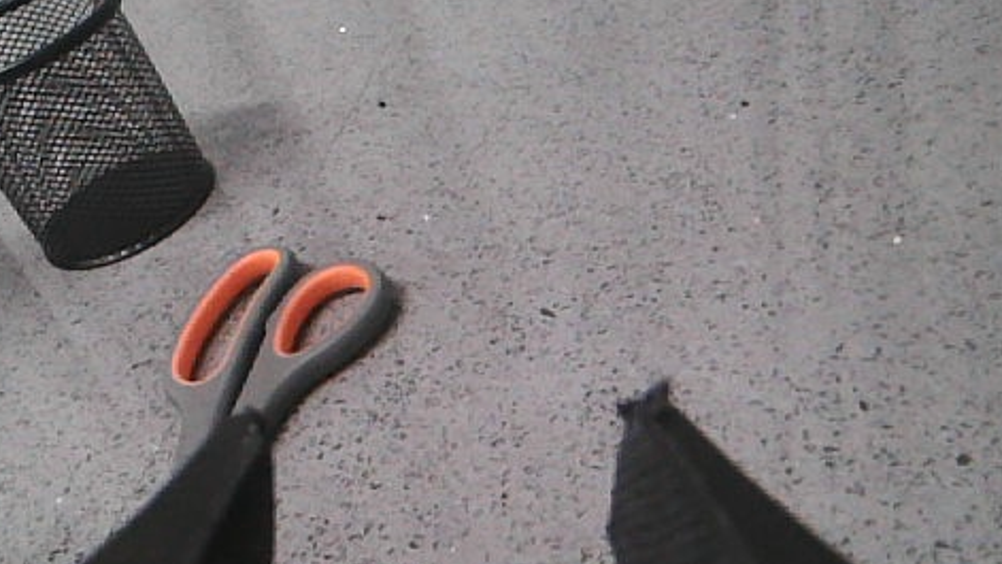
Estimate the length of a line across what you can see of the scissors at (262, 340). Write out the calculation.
Actual size ≈ 7.6 cm
Edge pixels: (180, 419), (345, 262)
Apparent size = √((345 - 180)² + (419 - 262)²) = 228 px
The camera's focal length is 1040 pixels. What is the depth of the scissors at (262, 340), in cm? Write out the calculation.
Distance from the camera = focal length · actual size / apparent size = 1040 · 7.6 / 228 = 34.7 cm
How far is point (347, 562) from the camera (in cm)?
28.0
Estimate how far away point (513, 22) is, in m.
0.51
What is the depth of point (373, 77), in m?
0.51
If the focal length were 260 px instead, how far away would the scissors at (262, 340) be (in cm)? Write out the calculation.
Distance from the camera = focal length · actual size / apparent size = 260 · 7.6 / 228 = 8.7 cm
